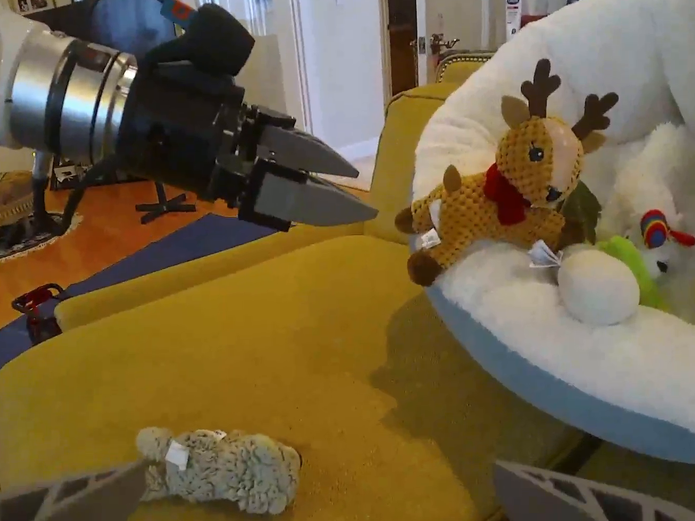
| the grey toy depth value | 372 millimetres |
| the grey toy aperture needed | 54 millimetres |
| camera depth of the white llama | 428 millimetres |
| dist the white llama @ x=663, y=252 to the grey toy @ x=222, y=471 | 422 millimetres |
